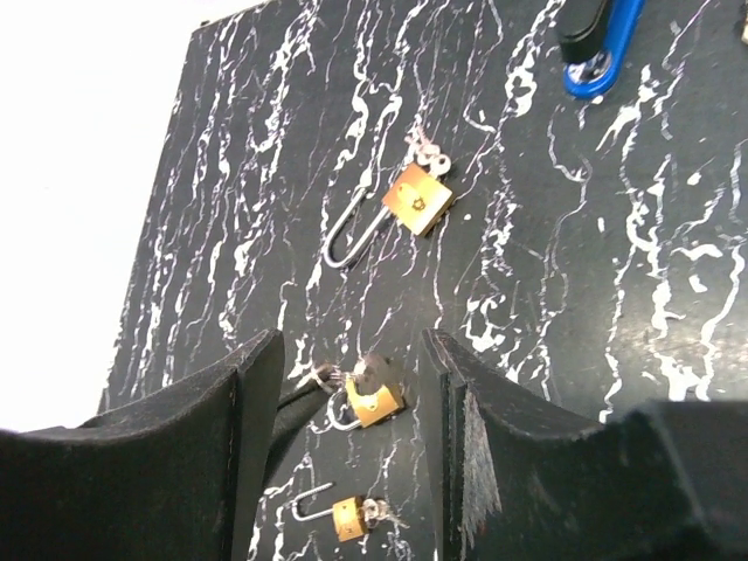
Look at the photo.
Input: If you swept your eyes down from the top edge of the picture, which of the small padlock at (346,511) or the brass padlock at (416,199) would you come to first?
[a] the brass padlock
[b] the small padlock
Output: a
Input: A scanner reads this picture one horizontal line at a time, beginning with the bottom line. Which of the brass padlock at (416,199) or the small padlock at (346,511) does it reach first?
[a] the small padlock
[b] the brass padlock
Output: a
